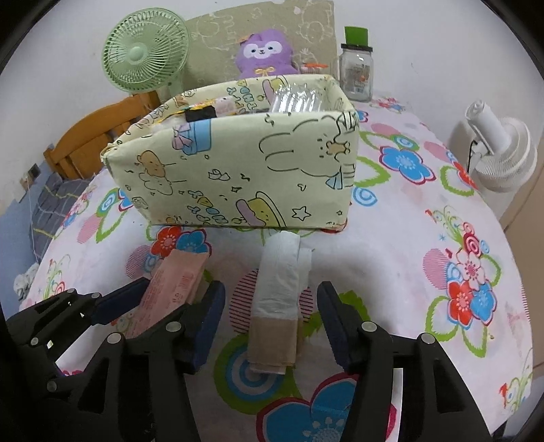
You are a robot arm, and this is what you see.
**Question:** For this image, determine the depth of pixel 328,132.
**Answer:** roughly 9.9 cm

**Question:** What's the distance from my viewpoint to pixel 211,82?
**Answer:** roughly 48.9 cm

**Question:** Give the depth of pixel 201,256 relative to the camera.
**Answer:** roughly 15.1 cm

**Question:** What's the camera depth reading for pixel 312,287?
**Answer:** roughly 14.2 cm

